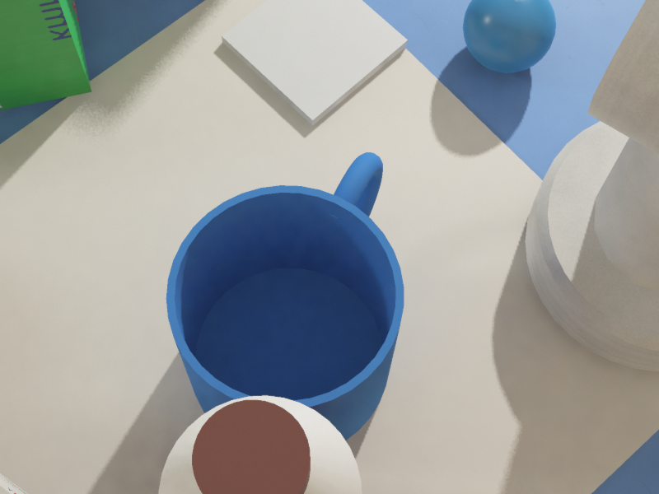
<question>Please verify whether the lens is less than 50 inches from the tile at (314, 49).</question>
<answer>Yes.</answer>
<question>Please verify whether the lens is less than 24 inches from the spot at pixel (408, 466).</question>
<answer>Yes.</answer>
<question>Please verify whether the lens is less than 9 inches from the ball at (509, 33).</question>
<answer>No.</answer>
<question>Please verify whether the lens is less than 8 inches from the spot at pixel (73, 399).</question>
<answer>No.</answer>
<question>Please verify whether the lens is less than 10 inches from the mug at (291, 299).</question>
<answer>No.</answer>
